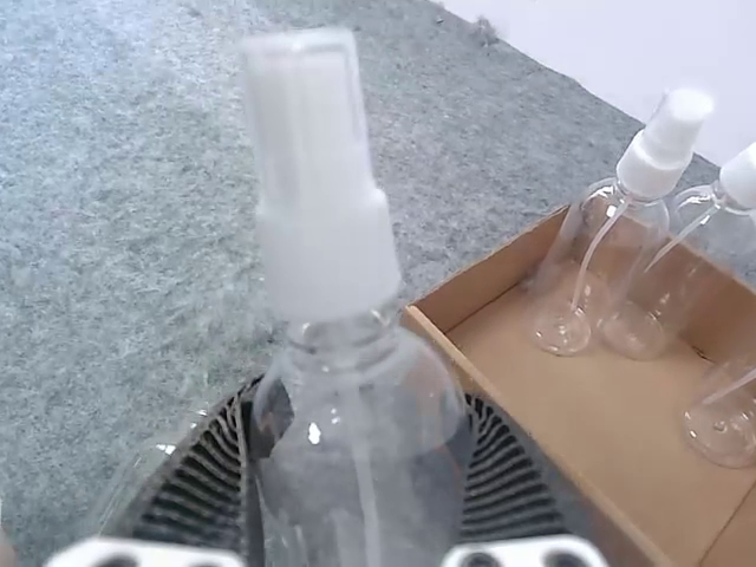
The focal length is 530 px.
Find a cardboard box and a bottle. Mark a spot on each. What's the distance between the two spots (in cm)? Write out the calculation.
Cardboard box: at (599, 410), depth ≈ 27.8 cm
Bottle: at (616, 225), depth ≈ 23.8 cm
Gap in the image plane ≈ 9.2 cm
Depth gap = 27.8 - 23.8 = 4.0 cm
Distance = √(gap in the image plane² + depth gap²) = √(9.2² + 4.0²) = 10.0 cm
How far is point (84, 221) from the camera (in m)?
0.325
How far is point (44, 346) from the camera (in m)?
0.268
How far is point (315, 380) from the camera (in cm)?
10.7
